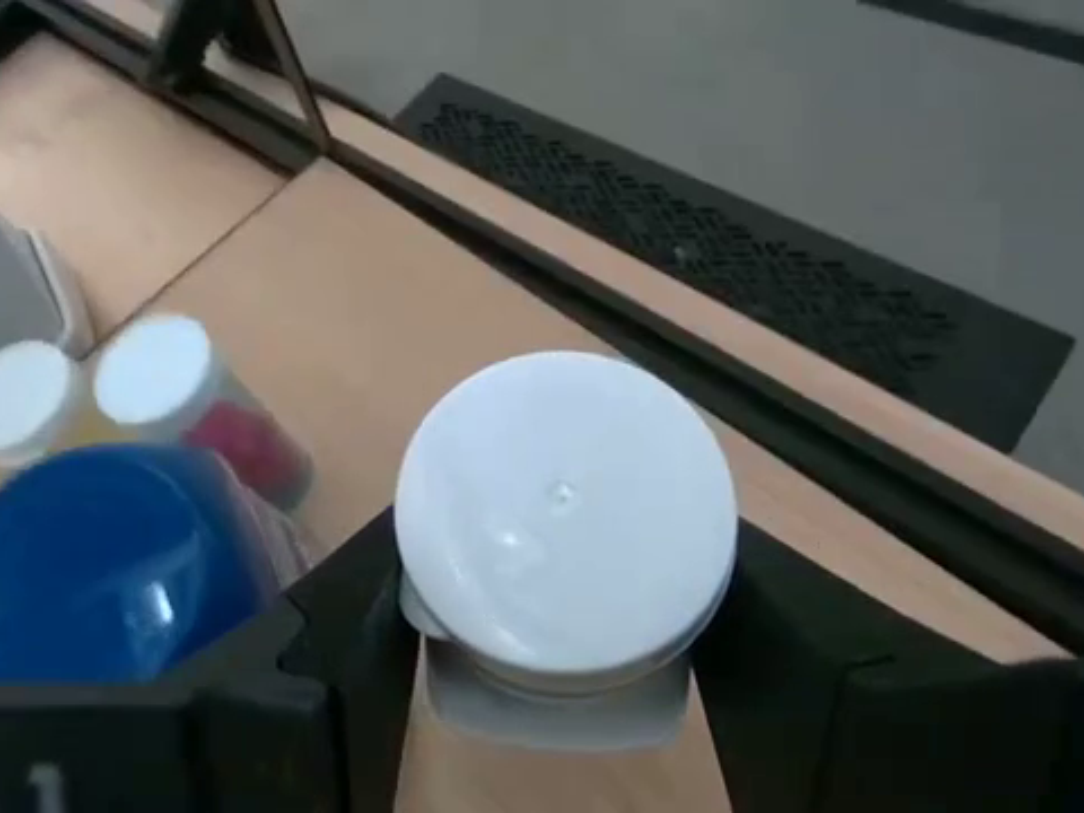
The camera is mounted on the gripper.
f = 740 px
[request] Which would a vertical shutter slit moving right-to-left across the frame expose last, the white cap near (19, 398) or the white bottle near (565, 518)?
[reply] The white cap
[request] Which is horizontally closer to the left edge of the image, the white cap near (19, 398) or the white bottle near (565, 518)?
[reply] The white cap
